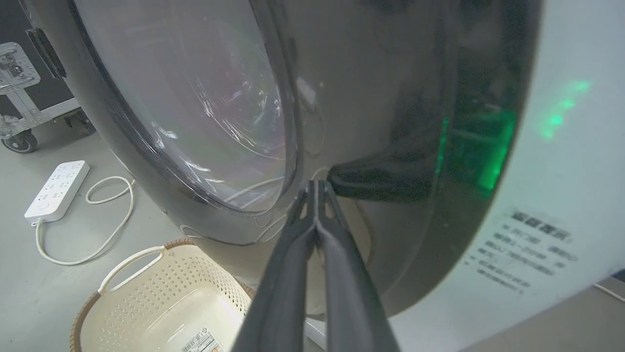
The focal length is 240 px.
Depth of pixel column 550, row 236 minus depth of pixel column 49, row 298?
-41.4 centimeters.
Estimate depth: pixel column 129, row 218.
66.9 centimeters.
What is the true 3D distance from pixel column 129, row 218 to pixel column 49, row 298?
24.1 centimeters.
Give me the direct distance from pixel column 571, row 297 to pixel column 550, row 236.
3.6 centimeters.
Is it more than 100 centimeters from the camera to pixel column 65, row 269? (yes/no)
No.
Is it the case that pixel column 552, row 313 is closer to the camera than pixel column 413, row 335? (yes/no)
Yes.
